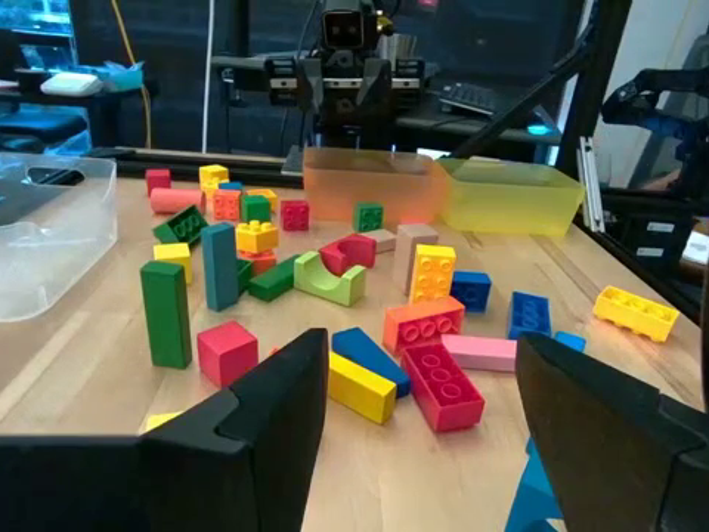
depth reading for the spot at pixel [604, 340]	411 millimeters.
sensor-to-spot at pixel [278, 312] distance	414 millimeters.
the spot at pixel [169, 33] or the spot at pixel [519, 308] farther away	The spot at pixel [169, 33].
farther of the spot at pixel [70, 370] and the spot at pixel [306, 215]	The spot at pixel [306, 215].
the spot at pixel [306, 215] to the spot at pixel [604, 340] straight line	347 millimeters.
